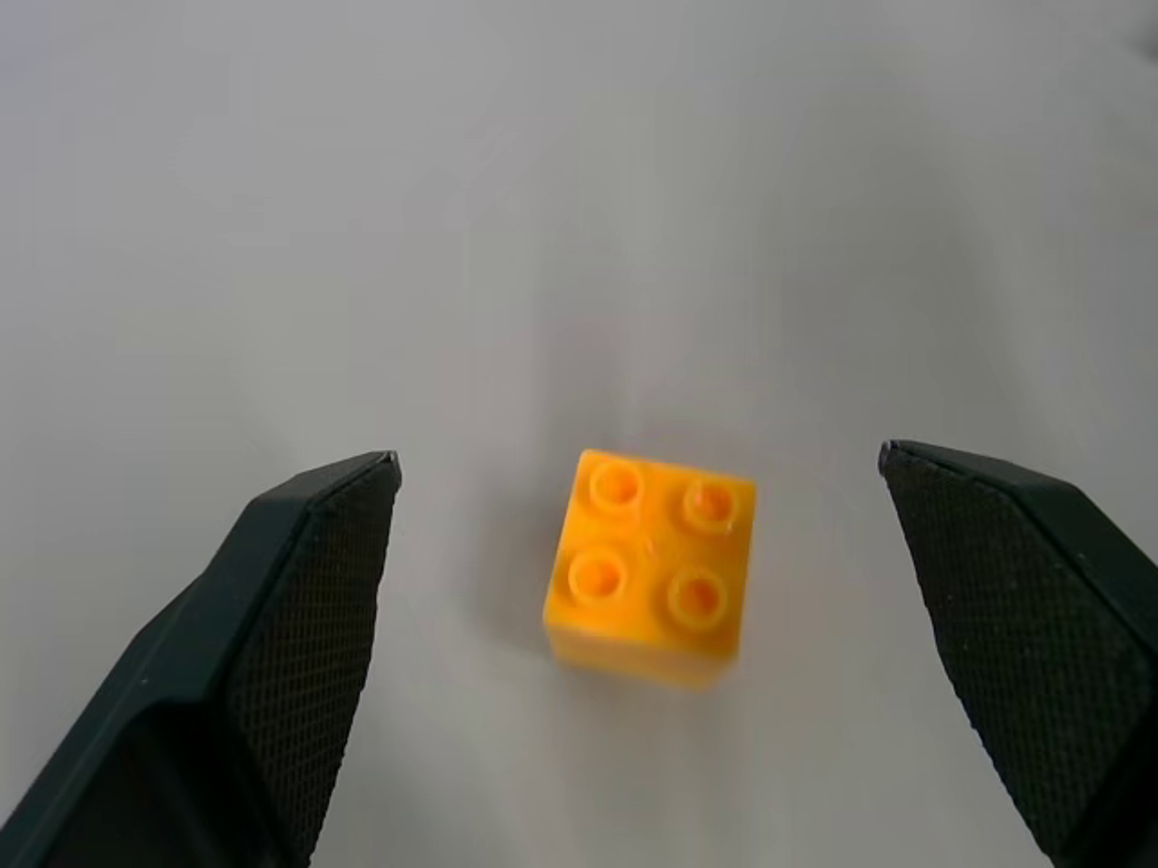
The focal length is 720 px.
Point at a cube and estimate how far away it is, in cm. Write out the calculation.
Pixel: (648, 570)
Endpoints: (556, 552), (747, 587)
Span in pixels = sqrt((747 - 556)^2 + (587 - 552)^2) = 194 px
Actual span: about 3.3 cm
Depth = focal length * actual span / span in pixels = 720 * 3.3 / 194 = 12.2 cm
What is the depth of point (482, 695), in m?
0.14
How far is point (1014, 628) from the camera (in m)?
0.07
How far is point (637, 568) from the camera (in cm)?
12.4
